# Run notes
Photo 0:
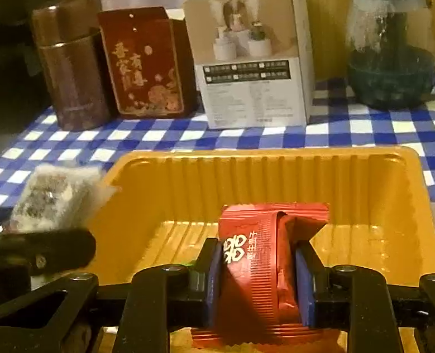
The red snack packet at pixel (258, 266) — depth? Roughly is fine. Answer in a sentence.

I'd say 0.13 m.

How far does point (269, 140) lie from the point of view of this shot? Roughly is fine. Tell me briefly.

0.51 m.

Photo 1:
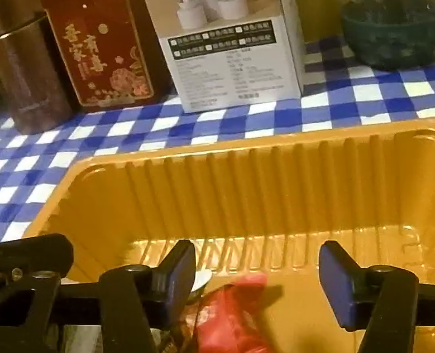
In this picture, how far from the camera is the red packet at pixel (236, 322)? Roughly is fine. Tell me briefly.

0.21 m or so.

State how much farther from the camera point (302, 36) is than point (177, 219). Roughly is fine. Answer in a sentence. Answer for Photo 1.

My estimate is 0.18 m.

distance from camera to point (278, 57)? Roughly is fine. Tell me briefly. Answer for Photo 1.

0.40 m from the camera.

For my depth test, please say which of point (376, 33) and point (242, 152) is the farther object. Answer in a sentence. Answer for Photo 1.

My answer is point (376, 33).

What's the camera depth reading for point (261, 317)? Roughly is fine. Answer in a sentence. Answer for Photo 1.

It's roughly 0.24 m from the lens.

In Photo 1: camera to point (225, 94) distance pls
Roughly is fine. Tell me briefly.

About 0.44 m.

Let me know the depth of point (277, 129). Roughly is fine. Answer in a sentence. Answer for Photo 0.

It's 0.53 m away.

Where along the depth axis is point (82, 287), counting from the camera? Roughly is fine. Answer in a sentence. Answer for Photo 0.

I'd estimate 0.09 m.

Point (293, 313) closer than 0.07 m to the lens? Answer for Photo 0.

Nope.

